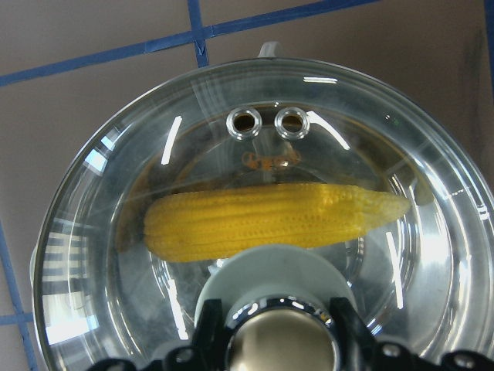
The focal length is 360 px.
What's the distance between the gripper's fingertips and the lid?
4.2 inches
